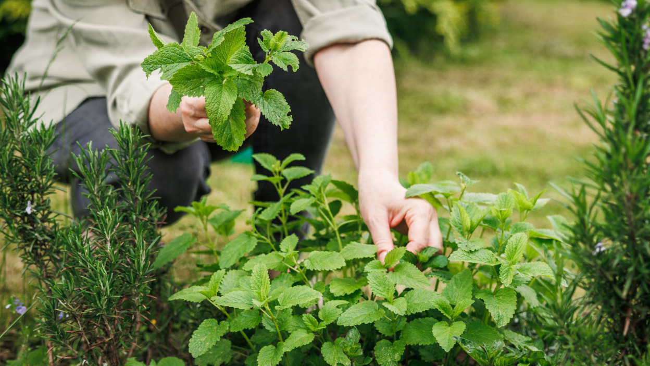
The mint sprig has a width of eighteen centimetres.
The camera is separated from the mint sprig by seventy-eight centimetres.
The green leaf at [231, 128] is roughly five centimetres across.
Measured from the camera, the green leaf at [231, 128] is seventy-nine centimetres away.
